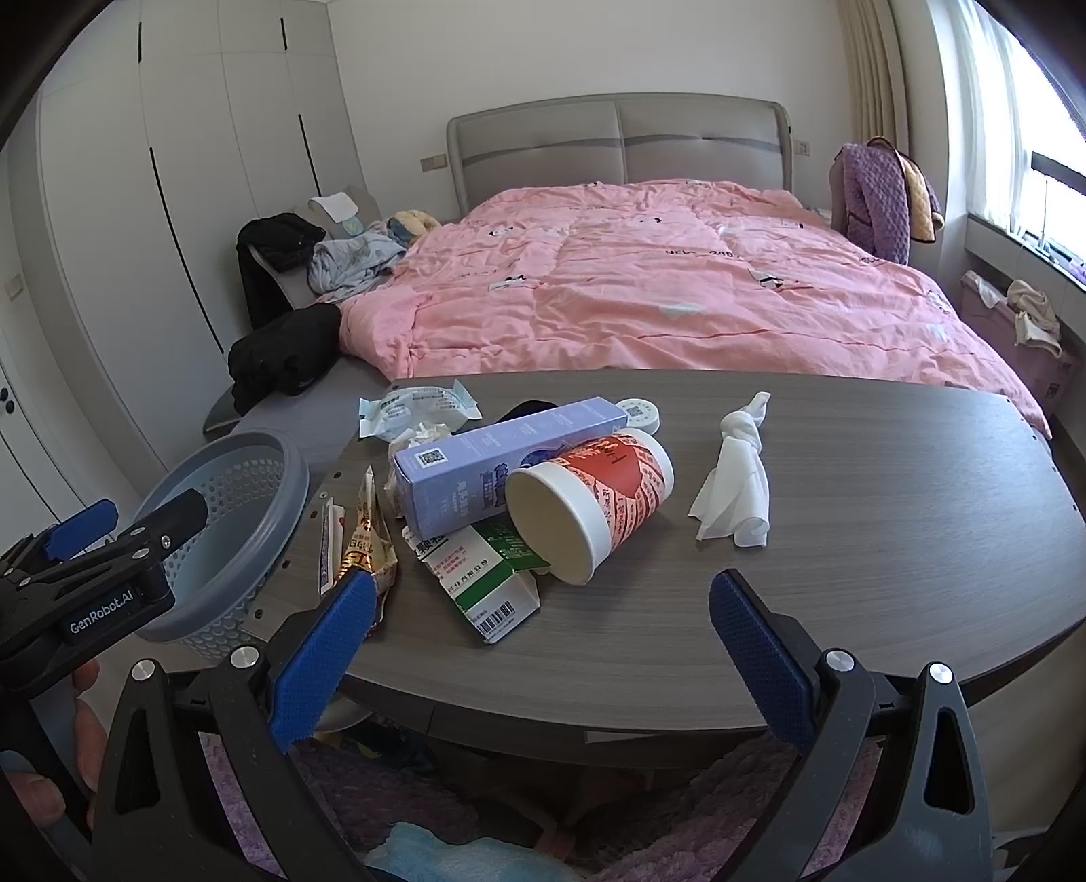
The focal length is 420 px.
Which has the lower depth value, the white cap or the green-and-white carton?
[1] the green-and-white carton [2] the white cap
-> [1] the green-and-white carton
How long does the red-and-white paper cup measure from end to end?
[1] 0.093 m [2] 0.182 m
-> [1] 0.093 m
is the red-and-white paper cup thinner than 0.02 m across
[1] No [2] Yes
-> [1] No
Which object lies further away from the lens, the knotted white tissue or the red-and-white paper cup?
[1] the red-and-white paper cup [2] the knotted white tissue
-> [2] the knotted white tissue
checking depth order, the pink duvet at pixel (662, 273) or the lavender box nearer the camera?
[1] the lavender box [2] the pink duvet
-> [1] the lavender box
